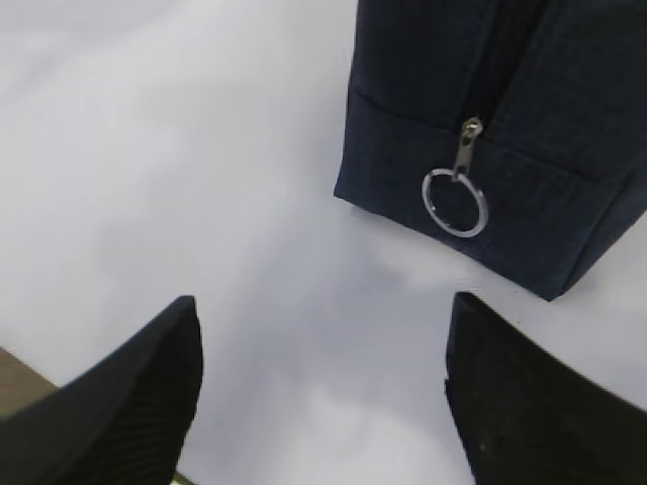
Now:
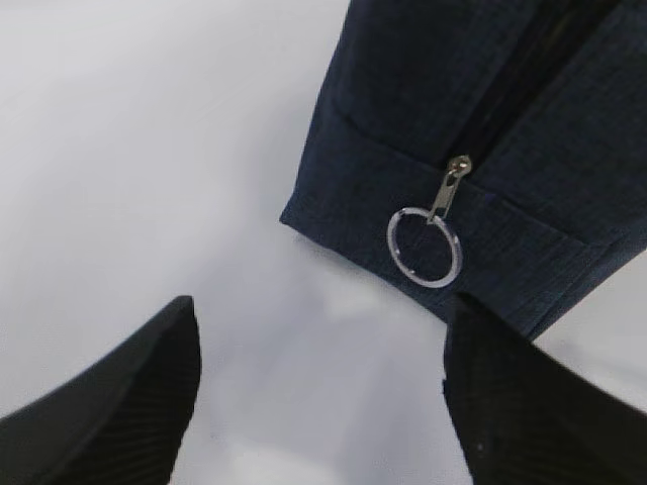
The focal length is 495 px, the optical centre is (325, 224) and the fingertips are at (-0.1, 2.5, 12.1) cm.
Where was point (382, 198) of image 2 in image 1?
[411, 164]
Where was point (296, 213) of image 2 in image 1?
[345, 187]
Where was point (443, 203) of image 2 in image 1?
[463, 162]
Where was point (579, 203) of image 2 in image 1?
[581, 146]
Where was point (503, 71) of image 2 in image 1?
[490, 41]
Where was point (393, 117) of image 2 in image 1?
[407, 93]
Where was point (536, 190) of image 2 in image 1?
[541, 139]
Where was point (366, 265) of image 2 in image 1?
[412, 225]
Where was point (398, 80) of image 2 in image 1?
[405, 61]
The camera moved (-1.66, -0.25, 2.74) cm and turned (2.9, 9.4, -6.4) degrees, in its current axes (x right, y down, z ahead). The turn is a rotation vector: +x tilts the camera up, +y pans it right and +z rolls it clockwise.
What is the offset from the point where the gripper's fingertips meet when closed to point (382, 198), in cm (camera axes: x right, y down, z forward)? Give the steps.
Match in image 1: (411, 164)
Lens distortion: small
Corrected for the turn = (411, 164) rotated by (-2.9, -9.4, 6.4) degrees = (334, 195)
Shift in x = 334 − 382 = -48 px
Pixels from centre = 334 − 325 = 9 px
Depth = (focal length × move right − pixels from centre × move ahead) ÷ shift = (495 × (-1.66) − 9 × 2.74) ÷ (-48) = (-821.7 − 24.66) ÷ (-48) = -846.36 ÷ (-48) = 17.6 cm
Right of the camera = (x − centre x) × depth ÷ focal length = (382 − 325) × 17.6 ÷ 495 = 2.0 cm
Down from the camera = (y − centre y) × depth ÷ focal length = (198 − 224) × 17.6 ÷ 495 = -0.9 cm
From the fingertips = (right, down, depth) − fingertips = (2.0, -0.9, 17.6) − (-0.1, 2.5, 12.1) = (2.1, -3.4, 5.5) cm
Between the fingers? no
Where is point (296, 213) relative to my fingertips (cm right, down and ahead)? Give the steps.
Match in image 1: (345, 187)
Lens distortion: small
Corrected for the turn = (345, 187) rotated by (-2.9, -9.4, 6.4) degrees = (266, 210)
Shift in x = 266 − 296 = -30 px
Pixels from centre = 266 − 325 = -59 px
Depth = (focal length × move right − pixels from centre × move ahead) ÷ shift = (495 × (-1.66) − (-59) × 2.74) ÷ (-30) = (-821.7 − (-161.66)) ÷ (-30) = -660.04 ÷ (-30) = 22.0 cm
Right of the camera = (x − centre x) × depth ÷ focal length = (296 − 325) × 22.0 ÷ 495 = -1.3 cm
Down from the camera = (y − centre y) × depth ÷ focal length = (213 − 224) × 22.0 ÷ 495 = -0.5 cm
From the fingertips = (right, down, depth) − fingertips = (-1.3, -0.5, 22.0) − (-0.1, 2.5, 12.1) = (-1.2, -3.0, 9.9) cm
Between the fingers? no
